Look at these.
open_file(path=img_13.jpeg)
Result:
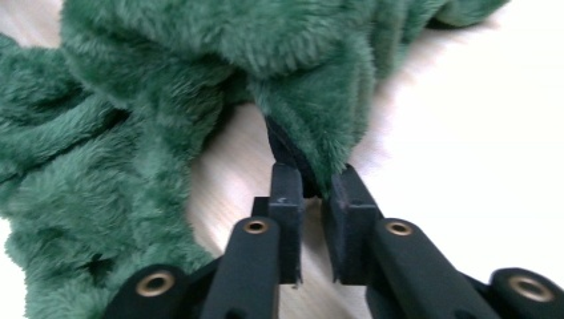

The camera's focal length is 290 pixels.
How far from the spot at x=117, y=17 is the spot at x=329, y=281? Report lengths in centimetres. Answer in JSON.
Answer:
{"estimate_cm": 10.2}
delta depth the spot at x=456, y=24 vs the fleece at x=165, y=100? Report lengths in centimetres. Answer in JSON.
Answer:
{"estimate_cm": 6.2}
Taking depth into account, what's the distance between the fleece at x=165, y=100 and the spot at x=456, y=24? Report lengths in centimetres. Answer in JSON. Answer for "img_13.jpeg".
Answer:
{"estimate_cm": 14.8}
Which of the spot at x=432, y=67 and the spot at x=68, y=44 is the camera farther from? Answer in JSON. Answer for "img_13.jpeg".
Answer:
{"estimate": "spot at x=432, y=67"}
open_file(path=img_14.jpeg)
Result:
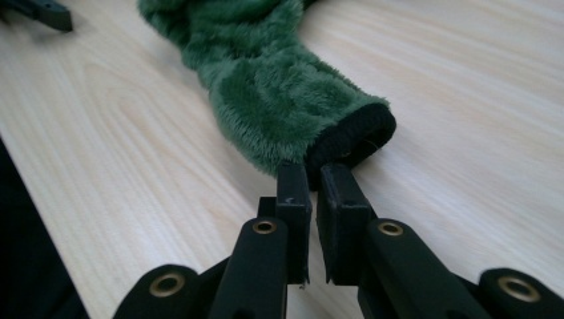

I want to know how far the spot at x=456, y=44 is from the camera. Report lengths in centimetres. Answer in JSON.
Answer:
{"estimate_cm": 15.2}
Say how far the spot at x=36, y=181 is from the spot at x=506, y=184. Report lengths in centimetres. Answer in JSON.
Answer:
{"estimate_cm": 23.7}
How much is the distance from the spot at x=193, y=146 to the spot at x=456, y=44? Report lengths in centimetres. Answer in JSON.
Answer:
{"estimate_cm": 15.0}
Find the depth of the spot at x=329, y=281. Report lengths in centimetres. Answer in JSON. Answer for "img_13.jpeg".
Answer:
{"estimate_cm": 10.2}
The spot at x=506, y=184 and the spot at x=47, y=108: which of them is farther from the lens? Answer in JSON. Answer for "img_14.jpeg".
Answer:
{"estimate": "spot at x=47, y=108"}
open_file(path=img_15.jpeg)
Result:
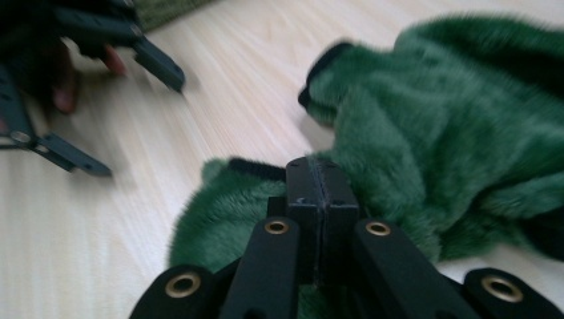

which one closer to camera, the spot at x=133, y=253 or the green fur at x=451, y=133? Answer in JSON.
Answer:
{"estimate": "green fur at x=451, y=133"}
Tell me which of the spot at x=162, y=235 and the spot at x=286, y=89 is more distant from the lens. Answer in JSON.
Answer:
{"estimate": "spot at x=286, y=89"}
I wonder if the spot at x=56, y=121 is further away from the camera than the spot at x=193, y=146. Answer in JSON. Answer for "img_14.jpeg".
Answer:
{"estimate": true}
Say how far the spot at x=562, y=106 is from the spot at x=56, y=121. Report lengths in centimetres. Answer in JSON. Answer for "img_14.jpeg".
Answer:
{"estimate_cm": 27.4}
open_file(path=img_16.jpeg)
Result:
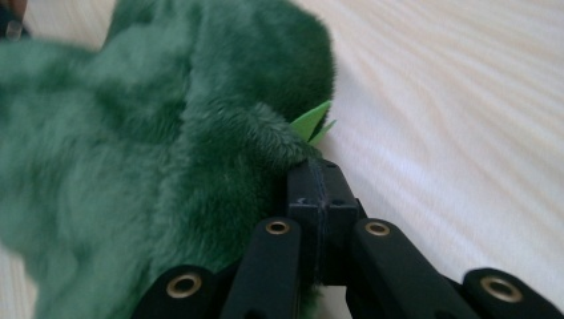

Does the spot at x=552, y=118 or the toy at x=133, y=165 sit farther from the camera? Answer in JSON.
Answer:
{"estimate": "spot at x=552, y=118"}
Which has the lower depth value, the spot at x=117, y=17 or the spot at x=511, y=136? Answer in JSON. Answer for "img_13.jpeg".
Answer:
{"estimate": "spot at x=117, y=17"}
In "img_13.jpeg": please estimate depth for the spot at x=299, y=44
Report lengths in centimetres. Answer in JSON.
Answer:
{"estimate_cm": 6.6}
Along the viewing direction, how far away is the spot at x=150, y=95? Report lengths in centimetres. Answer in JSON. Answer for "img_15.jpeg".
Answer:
{"estimate_cm": 23.6}
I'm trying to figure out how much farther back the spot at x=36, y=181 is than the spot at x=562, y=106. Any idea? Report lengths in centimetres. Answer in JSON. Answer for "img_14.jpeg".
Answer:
{"estimate_cm": 3.8}
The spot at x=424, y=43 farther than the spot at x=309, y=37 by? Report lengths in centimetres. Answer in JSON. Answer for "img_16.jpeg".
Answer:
{"estimate_cm": 4.5}
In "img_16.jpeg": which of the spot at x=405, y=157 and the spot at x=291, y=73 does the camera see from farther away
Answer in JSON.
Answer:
{"estimate": "spot at x=405, y=157"}
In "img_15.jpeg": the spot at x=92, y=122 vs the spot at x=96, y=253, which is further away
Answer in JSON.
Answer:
{"estimate": "spot at x=92, y=122"}
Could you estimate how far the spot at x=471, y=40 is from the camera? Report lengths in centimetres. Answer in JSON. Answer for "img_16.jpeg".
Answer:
{"estimate_cm": 15.1}
